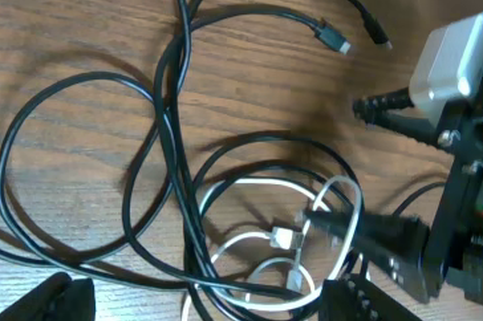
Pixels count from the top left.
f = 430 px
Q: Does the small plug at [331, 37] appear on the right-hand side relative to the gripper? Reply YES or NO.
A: YES
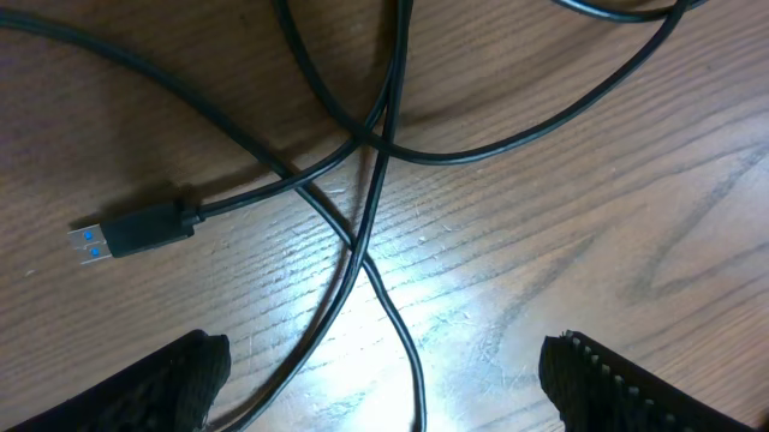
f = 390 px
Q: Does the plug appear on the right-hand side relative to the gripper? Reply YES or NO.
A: NO
